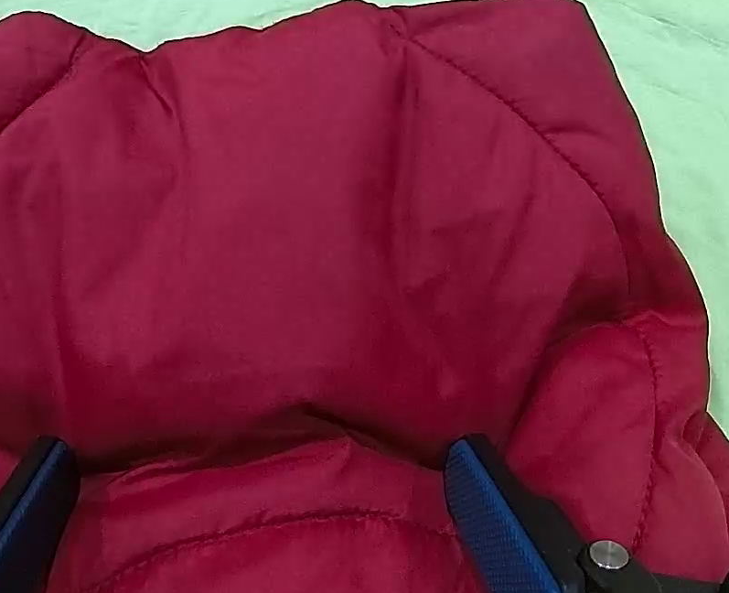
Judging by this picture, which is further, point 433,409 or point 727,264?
point 727,264

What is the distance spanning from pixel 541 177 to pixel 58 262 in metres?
0.095

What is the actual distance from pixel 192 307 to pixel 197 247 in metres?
0.011

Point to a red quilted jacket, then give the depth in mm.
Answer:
[247,213], 97 mm

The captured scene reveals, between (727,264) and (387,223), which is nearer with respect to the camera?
(387,223)

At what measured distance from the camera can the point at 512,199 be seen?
0.341 feet

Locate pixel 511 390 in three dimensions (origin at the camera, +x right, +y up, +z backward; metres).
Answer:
(0.030, -0.019, -0.110)

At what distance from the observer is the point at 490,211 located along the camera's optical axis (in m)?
0.103

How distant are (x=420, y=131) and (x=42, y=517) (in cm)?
10.0

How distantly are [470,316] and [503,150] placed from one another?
33 millimetres

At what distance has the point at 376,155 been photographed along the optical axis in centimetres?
10.0

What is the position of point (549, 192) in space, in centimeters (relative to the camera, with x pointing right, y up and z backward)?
(3.7, 2.0, -10.5)

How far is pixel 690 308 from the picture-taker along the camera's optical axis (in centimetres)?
11.6

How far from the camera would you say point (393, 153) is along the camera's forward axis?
0.102 meters

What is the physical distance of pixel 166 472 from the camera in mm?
101

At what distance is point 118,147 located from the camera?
10.0 centimetres

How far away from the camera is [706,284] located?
0.594 ft
